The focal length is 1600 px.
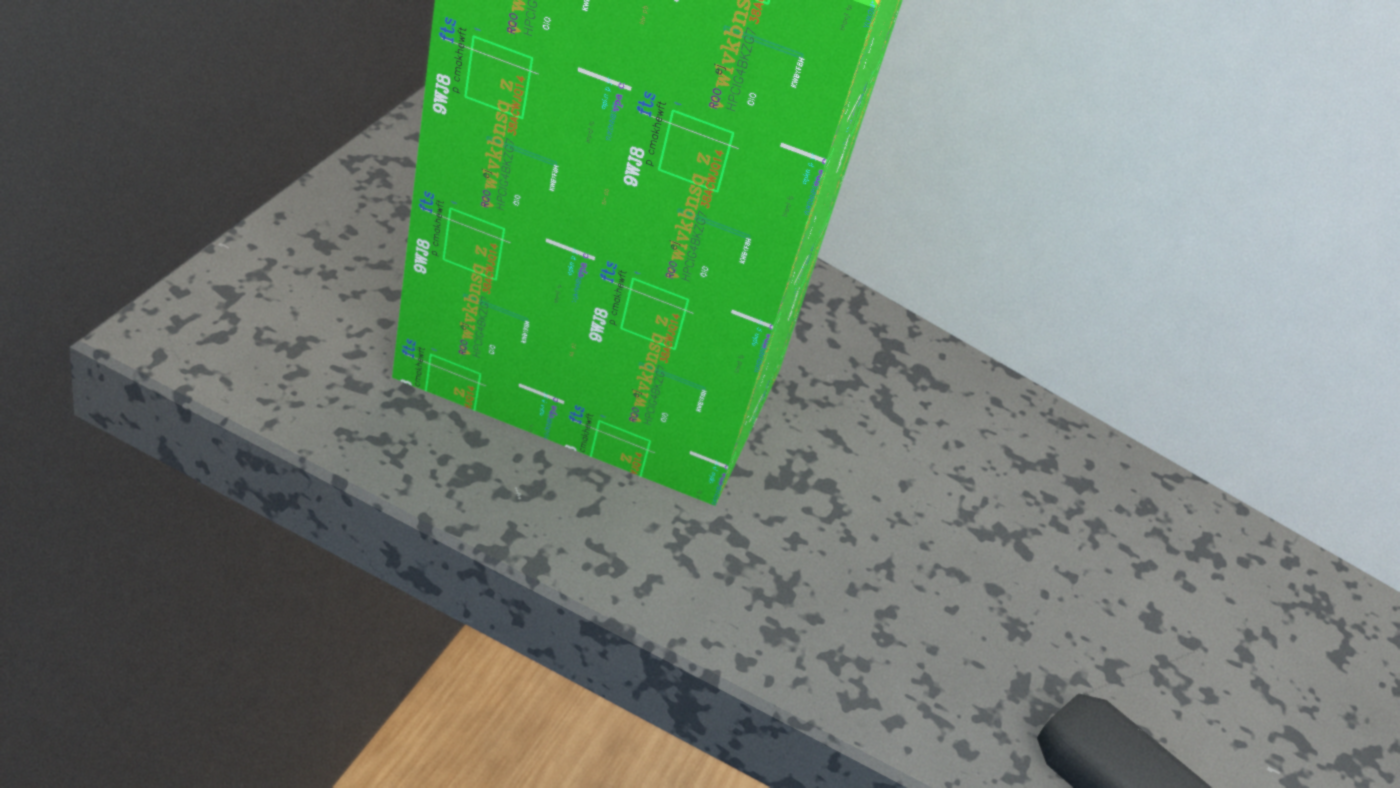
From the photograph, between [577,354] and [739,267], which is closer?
[739,267]

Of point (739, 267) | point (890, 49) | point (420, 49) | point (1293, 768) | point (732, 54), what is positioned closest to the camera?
point (732, 54)

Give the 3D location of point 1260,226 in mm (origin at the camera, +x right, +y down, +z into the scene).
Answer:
(156, -47, 445)

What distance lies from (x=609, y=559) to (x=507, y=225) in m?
0.091

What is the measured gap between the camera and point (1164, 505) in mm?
482

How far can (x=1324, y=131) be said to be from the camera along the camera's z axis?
42.3cm

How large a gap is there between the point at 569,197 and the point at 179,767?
74.9cm

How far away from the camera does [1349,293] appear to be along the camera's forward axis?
440 millimetres

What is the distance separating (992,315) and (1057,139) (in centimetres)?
6.6

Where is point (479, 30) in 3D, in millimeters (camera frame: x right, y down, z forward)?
(-51, -84, 373)

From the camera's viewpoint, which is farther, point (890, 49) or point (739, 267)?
point (890, 49)

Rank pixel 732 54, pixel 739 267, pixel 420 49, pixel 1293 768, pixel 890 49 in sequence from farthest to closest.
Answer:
pixel 420 49
pixel 890 49
pixel 1293 768
pixel 739 267
pixel 732 54

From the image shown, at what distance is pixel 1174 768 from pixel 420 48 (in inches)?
24.46

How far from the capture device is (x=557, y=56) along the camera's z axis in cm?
37.0

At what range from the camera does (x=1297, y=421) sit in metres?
0.468

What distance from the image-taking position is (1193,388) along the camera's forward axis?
482mm

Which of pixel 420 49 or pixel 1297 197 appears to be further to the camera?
pixel 420 49

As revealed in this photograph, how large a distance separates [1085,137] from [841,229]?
93mm

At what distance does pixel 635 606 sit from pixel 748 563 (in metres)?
0.036

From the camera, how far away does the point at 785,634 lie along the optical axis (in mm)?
414

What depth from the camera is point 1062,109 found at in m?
0.462

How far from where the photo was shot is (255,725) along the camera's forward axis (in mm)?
1108

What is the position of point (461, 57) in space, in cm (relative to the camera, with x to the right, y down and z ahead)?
(-5.6, -7.9, 37.9)
